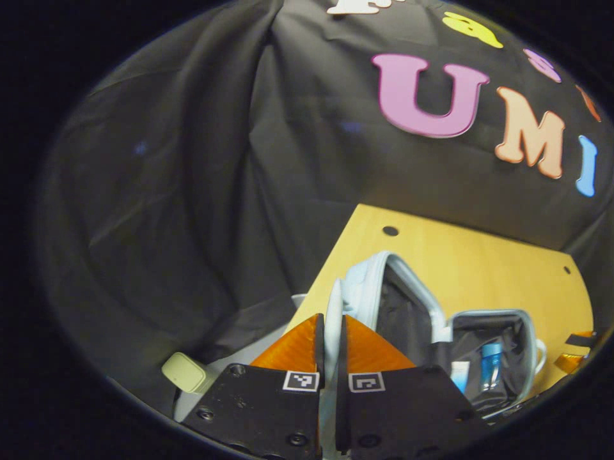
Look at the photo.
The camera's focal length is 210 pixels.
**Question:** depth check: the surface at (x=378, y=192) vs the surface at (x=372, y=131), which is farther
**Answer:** The surface at (x=378, y=192).

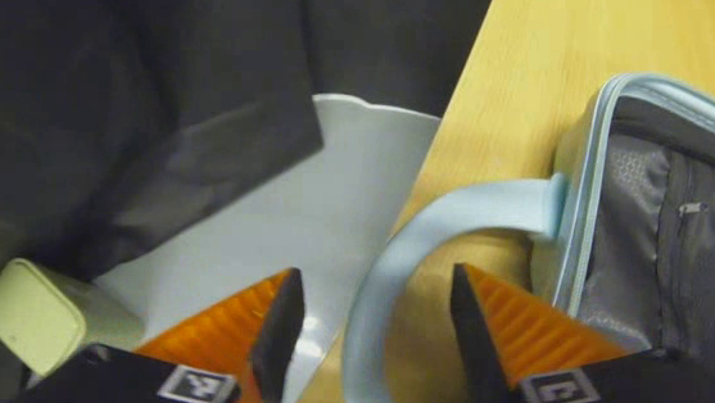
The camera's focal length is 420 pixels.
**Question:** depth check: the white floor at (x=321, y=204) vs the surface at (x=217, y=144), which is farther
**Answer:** The white floor at (x=321, y=204).

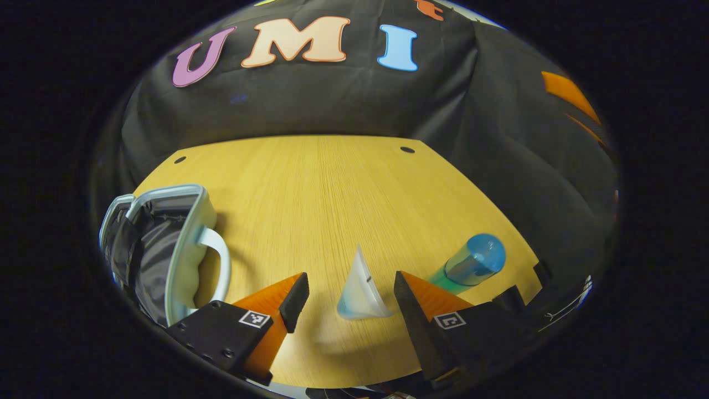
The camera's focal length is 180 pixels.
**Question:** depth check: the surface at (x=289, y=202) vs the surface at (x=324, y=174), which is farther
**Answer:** The surface at (x=324, y=174).

